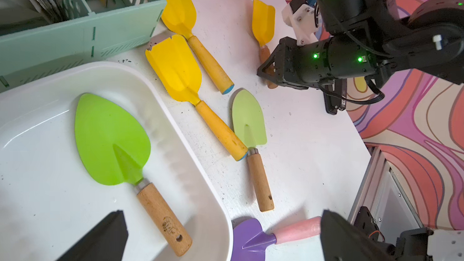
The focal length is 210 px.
Q1. Is the chipped yellow shovel located at 171,59 situated to the left of the gripper?
A1. yes

Q2. Quick check: does the green trowel located at 111,136 need to move right to match the stationary gripper's horizontal position?
A2. yes

Q3. If the robot picked up the green trowel located at 111,136, which way would it have to carry it in the image to reach the chipped yellow shovel located at 171,59, down or up?
A3. up

